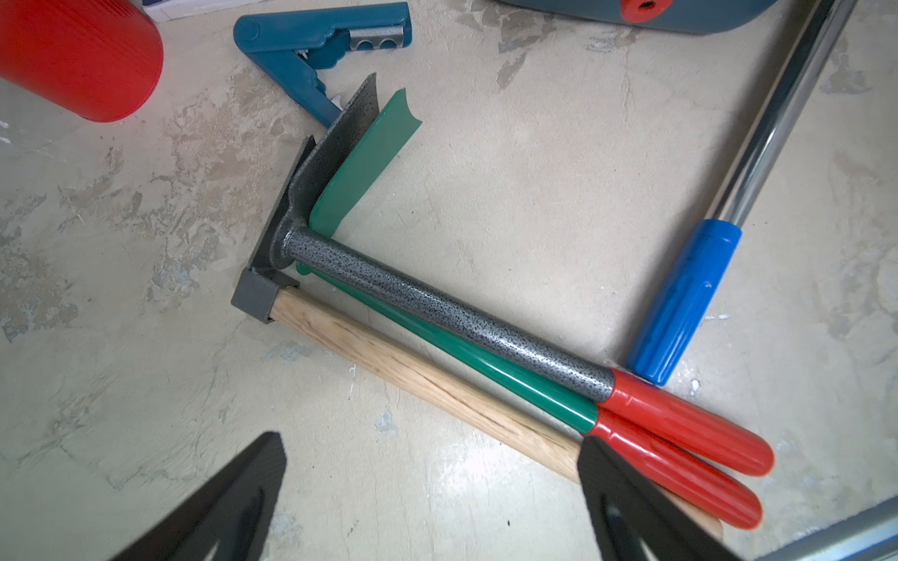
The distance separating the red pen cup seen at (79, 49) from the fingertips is 351mm.
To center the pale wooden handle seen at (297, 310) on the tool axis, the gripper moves 98mm to the left and 35mm down.
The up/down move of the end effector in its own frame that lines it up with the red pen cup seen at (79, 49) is 121mm up.
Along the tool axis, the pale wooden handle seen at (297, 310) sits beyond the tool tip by 126mm.
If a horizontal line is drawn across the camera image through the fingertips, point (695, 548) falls below it.
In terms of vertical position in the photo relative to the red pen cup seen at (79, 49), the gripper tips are further down.
